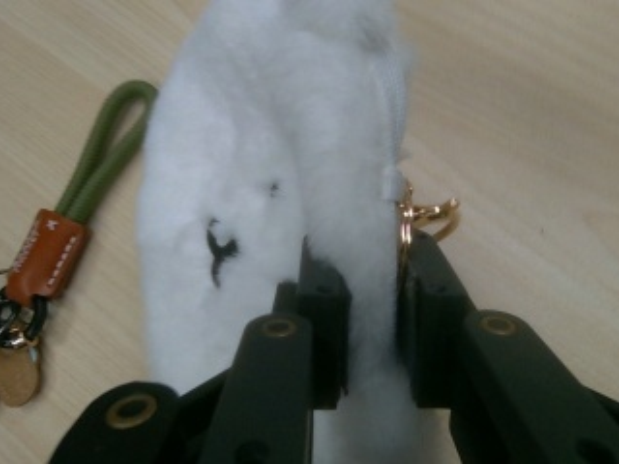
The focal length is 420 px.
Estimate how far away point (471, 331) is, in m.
0.070
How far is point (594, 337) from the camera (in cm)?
14.6
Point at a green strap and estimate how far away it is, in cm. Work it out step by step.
Location: (103, 159)
Opposite edges: (77, 221), (140, 82)
Apparent span = sqrt((140 - 77)^2 + (221 - 82)^2) = 153 px
Physical span: about 6.6 cm
Depth = focal length * physical span / apparent span = 420 * 6.6 / 153 = 18.1 cm
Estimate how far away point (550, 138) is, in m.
0.159
